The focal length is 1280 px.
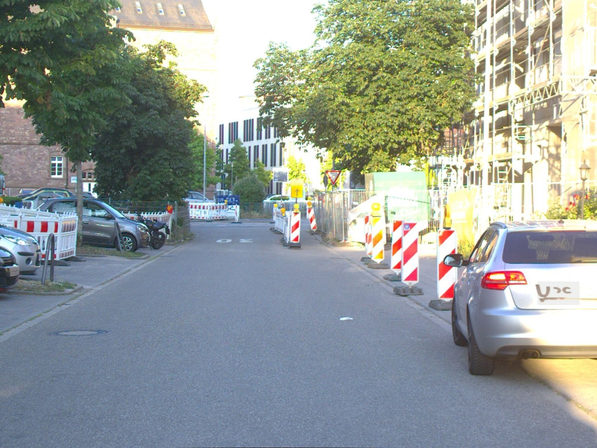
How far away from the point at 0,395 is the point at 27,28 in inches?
454

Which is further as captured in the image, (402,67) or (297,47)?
(297,47)

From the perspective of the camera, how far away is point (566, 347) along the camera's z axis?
11213 millimetres

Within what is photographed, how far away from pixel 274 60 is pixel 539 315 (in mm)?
40634

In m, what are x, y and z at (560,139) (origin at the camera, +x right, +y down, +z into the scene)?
(8.97, -2.86, 44.00)

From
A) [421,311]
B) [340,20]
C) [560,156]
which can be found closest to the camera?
[421,311]

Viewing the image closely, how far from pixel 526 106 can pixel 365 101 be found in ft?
24.5

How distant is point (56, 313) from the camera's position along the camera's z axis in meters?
18.4

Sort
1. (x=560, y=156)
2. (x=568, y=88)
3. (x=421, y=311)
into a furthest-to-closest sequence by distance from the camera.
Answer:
(x=560, y=156) > (x=568, y=88) > (x=421, y=311)

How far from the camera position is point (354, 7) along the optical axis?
49.2 meters

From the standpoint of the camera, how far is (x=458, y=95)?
47.0 m

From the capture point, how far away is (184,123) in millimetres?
49542

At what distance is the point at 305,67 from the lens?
166 ft

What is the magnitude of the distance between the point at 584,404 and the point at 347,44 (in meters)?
40.7

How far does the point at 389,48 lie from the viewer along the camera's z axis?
48.6 m

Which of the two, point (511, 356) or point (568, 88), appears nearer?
point (511, 356)

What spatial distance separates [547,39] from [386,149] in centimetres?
1159

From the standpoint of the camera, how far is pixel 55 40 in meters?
20.3

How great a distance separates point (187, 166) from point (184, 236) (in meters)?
2.74

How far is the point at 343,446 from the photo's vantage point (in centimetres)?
845

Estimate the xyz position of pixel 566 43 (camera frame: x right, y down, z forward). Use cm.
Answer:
(855, -573, 4099)

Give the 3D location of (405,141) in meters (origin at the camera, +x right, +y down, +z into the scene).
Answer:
(3.95, -3.03, 47.22)
